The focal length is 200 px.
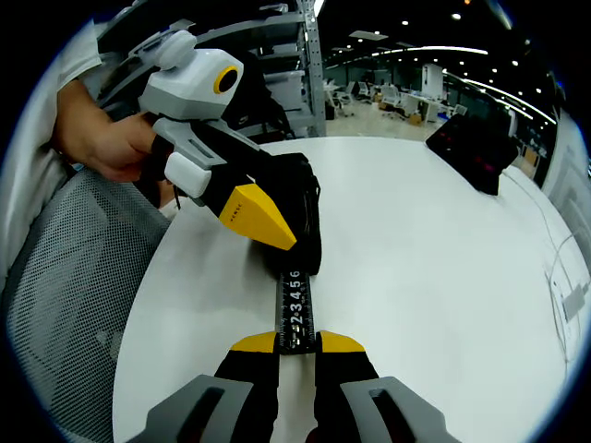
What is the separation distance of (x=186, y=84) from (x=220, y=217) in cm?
10.4

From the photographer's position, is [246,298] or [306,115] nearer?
[246,298]

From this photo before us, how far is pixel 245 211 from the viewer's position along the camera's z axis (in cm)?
11.6

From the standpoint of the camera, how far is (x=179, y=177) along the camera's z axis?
10.4 centimetres

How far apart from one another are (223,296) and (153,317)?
0.083 metres

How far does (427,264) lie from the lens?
16.1cm

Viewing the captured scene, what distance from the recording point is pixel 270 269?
0.584 feet

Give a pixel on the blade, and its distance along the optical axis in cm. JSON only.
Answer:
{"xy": [295, 309], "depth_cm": 12.3}

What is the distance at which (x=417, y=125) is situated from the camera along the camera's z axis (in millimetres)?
2809

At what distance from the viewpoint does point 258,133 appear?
2.583 ft

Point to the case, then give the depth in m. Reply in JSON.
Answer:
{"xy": [294, 208], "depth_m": 0.139}

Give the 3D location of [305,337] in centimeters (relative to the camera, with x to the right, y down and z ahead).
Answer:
(0.5, 6.3, 10.9)

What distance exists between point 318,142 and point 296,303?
14.80 inches

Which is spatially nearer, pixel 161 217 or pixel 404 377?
pixel 404 377

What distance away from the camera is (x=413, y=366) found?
0.100 meters

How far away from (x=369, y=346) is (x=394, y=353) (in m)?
0.021

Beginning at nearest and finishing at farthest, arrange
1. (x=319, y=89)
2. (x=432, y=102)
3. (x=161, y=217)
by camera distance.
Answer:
(x=161, y=217) → (x=319, y=89) → (x=432, y=102)

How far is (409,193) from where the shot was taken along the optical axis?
242 millimetres

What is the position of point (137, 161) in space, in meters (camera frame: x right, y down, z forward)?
(-0.154, -0.071, 0.130)
